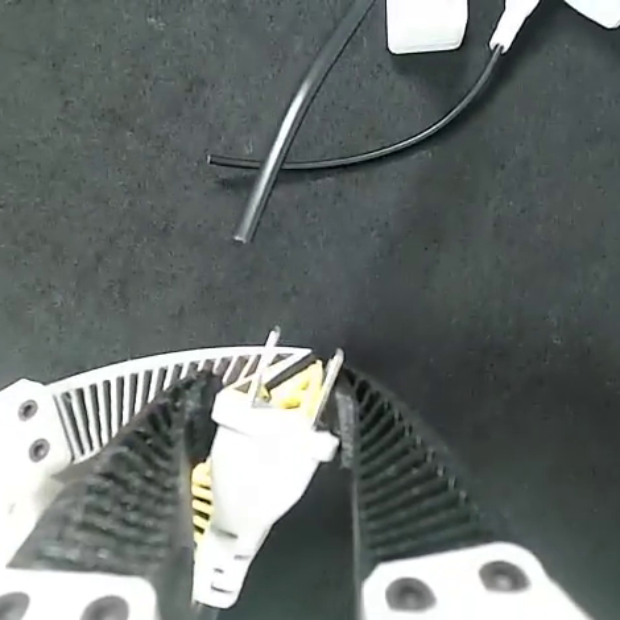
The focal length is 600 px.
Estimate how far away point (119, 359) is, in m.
0.237
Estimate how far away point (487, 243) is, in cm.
22.9
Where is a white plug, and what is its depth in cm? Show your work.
Pixel: (420, 25)
Edges: (387, 27), (466, 27)
Size in pixels = 466 - 387 = 79 px
Physical size ~ 2.8 cm
Depth = focal length * physical size / size in pixels = 600 * 2.8 / 79 = 21.3 cm
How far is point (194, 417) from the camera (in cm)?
11.6
